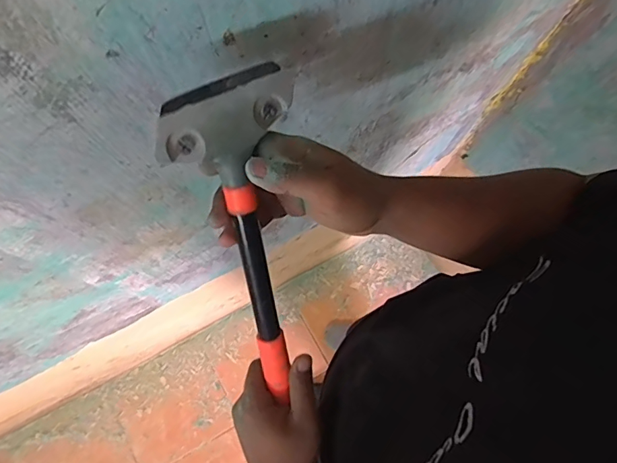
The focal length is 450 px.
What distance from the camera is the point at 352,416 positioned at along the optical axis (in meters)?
0.401

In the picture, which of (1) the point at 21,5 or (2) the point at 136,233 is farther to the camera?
(2) the point at 136,233

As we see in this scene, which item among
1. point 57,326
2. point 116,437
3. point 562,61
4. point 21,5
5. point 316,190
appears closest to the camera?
point 21,5

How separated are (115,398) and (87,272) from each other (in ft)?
3.001

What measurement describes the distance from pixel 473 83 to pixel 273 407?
1.630 ft

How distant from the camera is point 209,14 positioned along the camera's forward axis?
0.286 metres

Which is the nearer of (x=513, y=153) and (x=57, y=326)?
(x=57, y=326)

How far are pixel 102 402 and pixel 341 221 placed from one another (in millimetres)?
1271

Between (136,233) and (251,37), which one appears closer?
(251,37)

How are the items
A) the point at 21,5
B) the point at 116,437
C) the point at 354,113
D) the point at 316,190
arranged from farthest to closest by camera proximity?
the point at 116,437, the point at 354,113, the point at 316,190, the point at 21,5

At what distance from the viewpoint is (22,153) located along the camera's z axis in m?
0.311

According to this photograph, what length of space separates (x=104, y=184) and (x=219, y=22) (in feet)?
0.609

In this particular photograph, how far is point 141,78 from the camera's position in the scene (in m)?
0.307

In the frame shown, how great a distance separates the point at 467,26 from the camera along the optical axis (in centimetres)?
46.7

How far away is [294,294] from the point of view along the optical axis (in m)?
1.377

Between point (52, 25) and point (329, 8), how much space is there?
0.191 m

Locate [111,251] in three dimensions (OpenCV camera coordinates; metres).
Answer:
(-0.231, 0.023, 0.528)

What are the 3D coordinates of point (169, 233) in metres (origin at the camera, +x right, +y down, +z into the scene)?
(-0.176, 0.002, 0.568)

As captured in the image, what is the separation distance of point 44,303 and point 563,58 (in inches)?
29.21

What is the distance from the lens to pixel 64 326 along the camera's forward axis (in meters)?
0.695

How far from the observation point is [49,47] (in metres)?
0.248

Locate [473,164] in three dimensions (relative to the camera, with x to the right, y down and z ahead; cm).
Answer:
(33.2, -13.5, 90.4)

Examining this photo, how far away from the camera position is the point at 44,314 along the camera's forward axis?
608 millimetres
